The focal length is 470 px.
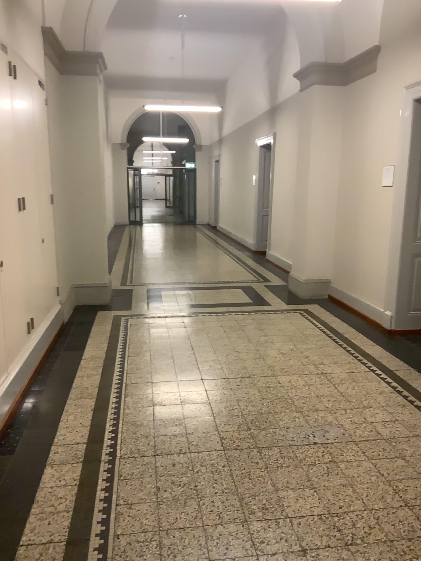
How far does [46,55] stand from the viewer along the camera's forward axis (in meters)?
4.70

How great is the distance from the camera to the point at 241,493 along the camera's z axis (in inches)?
92.4

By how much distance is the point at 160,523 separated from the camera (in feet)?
7.00

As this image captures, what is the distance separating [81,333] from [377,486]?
10.4 feet

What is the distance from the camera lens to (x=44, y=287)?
14.4 feet

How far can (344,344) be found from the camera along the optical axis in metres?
4.52

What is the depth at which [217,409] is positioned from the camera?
3.21 metres

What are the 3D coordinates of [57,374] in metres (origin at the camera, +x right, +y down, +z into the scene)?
(-1.22, 0.80, 3.72)

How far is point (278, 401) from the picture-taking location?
132 inches

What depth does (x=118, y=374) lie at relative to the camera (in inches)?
148

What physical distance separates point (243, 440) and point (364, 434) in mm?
763

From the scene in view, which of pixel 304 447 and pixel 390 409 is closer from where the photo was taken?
pixel 304 447

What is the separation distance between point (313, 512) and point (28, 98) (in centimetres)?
363

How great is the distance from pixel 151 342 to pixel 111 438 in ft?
5.56

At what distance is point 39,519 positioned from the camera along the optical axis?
7.03 feet

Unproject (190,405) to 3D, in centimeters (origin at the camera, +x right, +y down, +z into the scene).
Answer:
(-13, 92, 327)

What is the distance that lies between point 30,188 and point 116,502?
2579mm

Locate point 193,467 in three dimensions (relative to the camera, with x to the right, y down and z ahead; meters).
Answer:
(-0.09, 1.06, 2.56)

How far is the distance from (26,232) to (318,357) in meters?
2.68
